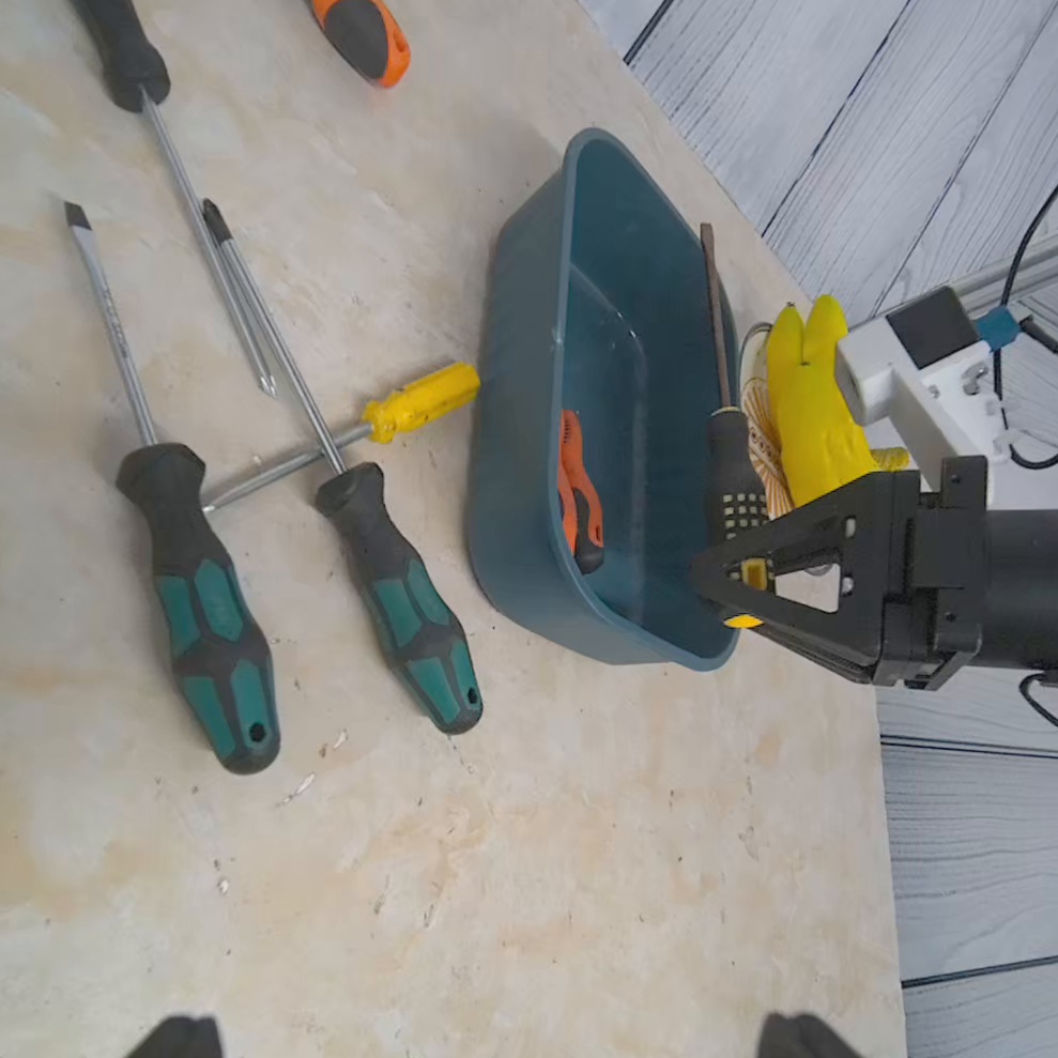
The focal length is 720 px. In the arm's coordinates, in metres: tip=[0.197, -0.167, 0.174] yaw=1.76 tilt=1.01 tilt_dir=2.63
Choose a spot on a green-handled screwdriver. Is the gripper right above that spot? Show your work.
Green-handled screwdriver: pixel (220, 654)
Where the gripper would land: (62, 915)
Error right in the picture: about 0.028 m
Error up in the picture: about 0.070 m
Picture right, in the arm's axes = (cos(yaw), sin(yaw)) = (cos(1.76), sin(1.76)) = (-0.188, 0.982)
Picture up, in the arm's axes = (-sin(yaw), cos(yaw)) = (-0.982, -0.188)
Move = error right * picture right + error up * picture up = 0.028 * (-0.188, 0.982) + 0.070 * (-0.982, -0.188) = (-0.074, 0.014) m
Target = tip + move = (0.197, -0.167) + (-0.074, 0.014) = (0.123, -0.153) m
Distance to move = sqrt((-0.074)^2 + 0.014^2) = 0.075 m
Lined up (within 0.02 m)? 0.075 >= 0.02, so no
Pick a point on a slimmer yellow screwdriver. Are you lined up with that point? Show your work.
Slimmer yellow screwdriver: pixel (434, 395)
Where the gripper would land: (62, 915)
Error right in the picture: about 0.125 m
Error up in the picture: about 0.195 m
Picture right, in the arm's axes = (cos(yaw), sin(yaw)) = (cos(1.76), sin(1.76)) = (-0.188, 0.982)
Picture up, in the arm's axes = (-sin(yaw), cos(yaw)) = (-0.982, -0.188)
Move = error right * picture right + error up * picture up = 0.125 * (-0.188, 0.982) + 0.195 * (-0.982, -0.188) = (-0.215, 0.086) m
Target = tip + move = (0.197, -0.167) + (-0.215, 0.086) = (-0.018, -0.081) m
Distance to move = sqrt((-0.215)^2 + 0.086^2) = 0.232 m
Lined up (within 0.02 m)? 0.232 >= 0.02, so no
